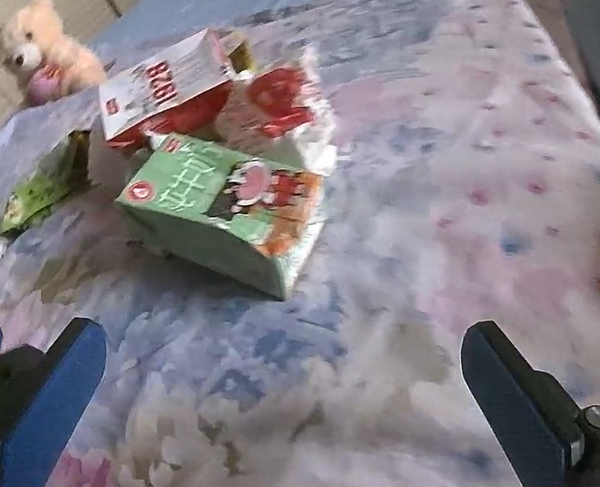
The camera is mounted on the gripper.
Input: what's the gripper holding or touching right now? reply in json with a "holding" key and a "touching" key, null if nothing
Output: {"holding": null, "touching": null}
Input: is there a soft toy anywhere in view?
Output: yes, there's one in the top left corner.
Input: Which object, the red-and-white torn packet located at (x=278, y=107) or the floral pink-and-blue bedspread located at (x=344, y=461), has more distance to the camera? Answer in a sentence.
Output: That would be the red-and-white torn packet.
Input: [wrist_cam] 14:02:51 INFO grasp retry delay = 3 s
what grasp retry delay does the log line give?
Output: 3 s
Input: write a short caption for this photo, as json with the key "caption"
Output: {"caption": "cartons and crumpled packaging on a flowery bedspread, with a teddy bear behind"}
